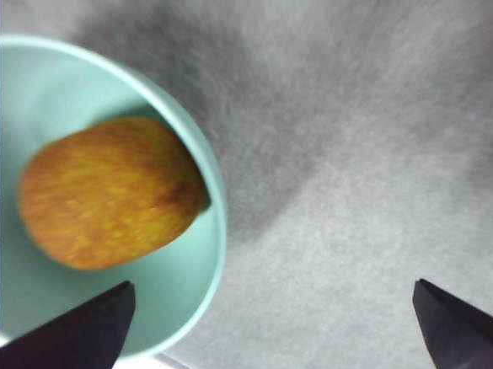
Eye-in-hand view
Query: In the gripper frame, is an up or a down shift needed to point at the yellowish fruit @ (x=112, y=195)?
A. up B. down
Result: A
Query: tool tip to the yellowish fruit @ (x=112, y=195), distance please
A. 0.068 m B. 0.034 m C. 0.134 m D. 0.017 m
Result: A
